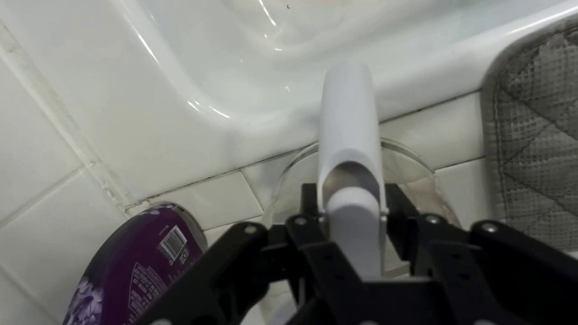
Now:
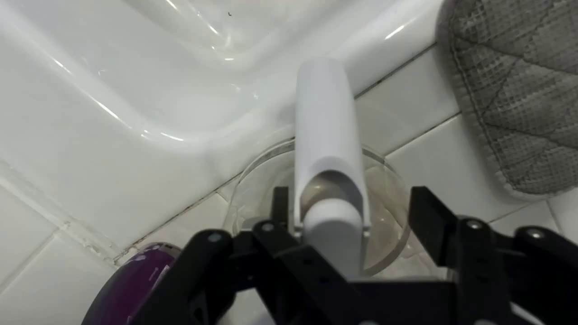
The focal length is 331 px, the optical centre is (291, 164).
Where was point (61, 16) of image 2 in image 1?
out of view
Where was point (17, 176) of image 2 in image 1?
[60, 107]
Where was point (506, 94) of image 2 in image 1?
[531, 151]
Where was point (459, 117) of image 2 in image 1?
[481, 161]
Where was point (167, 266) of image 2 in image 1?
[176, 226]
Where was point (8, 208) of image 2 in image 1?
[45, 135]
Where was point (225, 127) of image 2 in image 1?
[265, 113]
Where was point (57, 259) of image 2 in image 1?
[77, 194]
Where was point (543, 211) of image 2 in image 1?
hidden
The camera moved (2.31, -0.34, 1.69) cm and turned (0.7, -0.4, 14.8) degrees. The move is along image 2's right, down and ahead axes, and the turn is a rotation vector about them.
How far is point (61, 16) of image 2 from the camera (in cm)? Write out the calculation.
Match in image 1: out of view, so can't triangulate
Depth ≈ 26.0 cm
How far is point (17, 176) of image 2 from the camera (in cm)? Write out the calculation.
Match in image 1: (60, 107)
Lens distortion: small
Corrected for the turn = (60, 107) rotated by (-0.7, 0.4, -14.8) degrees = (57, 172)
Shift in x = 57 − 17 = 40 px
Pixels from centre = 57 − 291 = -234 px
Depth = (focal length × move right − pixels from centre × move ahead) ÷ shift = (331 × 2.31 − (-234) × 1.69) ÷ 40 = (764.61 − (-395.46)) ÷ 40 = 1160.07 ÷ 40 = 29.0 cm
